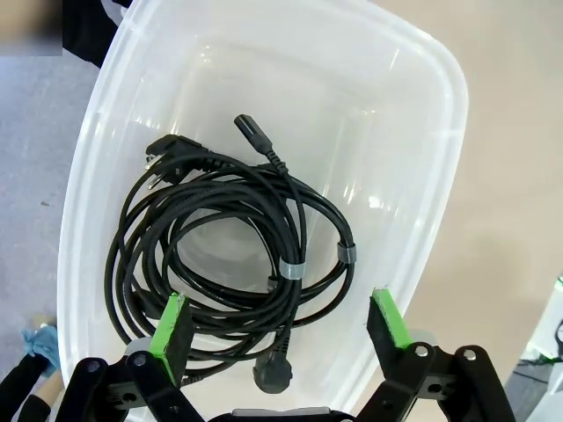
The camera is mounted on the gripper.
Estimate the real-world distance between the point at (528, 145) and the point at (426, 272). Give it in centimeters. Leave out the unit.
21.0
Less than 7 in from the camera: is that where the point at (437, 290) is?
no
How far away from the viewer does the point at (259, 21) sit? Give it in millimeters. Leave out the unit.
188
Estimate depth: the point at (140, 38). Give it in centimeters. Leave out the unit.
15.2
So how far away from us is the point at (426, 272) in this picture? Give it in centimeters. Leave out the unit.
31.4
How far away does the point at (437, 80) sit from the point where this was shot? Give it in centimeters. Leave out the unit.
17.2
